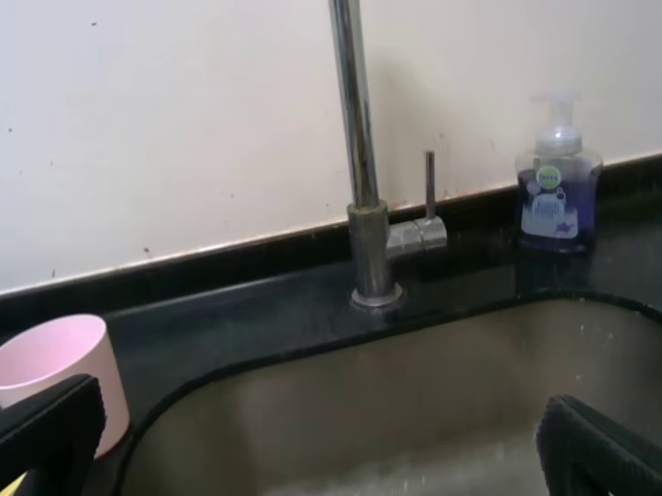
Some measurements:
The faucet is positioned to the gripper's right.
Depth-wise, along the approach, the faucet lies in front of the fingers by 309 mm.
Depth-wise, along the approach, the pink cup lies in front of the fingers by 184 mm.
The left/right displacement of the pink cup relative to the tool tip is 195 mm left.
